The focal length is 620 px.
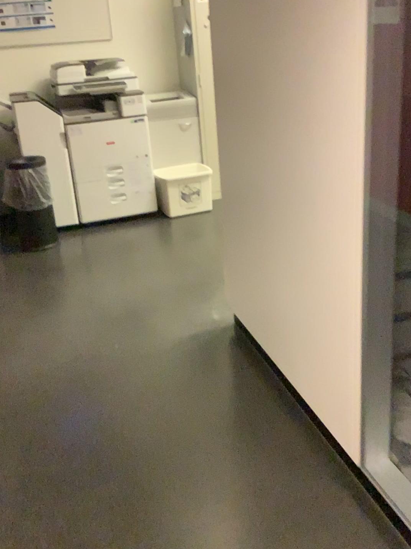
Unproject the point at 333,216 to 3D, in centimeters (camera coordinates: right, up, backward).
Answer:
(37, 17, -176)

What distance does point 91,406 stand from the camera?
2474 mm

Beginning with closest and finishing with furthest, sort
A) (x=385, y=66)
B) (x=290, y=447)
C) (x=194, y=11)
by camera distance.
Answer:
(x=385, y=66), (x=290, y=447), (x=194, y=11)

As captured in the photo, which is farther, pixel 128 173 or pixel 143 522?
pixel 128 173

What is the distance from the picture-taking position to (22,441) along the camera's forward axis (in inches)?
90.9

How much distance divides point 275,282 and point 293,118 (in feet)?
2.19

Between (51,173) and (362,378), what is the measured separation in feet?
10.4

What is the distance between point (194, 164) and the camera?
4779mm

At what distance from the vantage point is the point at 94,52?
479 centimetres

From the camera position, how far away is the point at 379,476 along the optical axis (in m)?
1.83

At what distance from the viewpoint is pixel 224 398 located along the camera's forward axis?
8.10ft

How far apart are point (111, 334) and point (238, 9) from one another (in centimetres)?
161

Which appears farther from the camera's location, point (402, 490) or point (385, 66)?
point (402, 490)

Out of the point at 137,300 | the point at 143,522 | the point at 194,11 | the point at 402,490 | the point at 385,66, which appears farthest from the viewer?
the point at 194,11

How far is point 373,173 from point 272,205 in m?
0.68

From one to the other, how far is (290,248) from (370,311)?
1.60 ft

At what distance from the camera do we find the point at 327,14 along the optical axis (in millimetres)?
1563

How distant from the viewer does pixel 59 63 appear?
4706 mm

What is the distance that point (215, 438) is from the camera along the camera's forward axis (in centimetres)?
224

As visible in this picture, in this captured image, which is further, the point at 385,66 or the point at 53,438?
the point at 53,438

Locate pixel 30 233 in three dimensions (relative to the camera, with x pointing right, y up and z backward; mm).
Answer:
(-1203, 281, -4266)

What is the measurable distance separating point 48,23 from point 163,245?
1966 mm

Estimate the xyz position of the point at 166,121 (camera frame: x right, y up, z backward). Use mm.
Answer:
(-299, 1166, -4650)
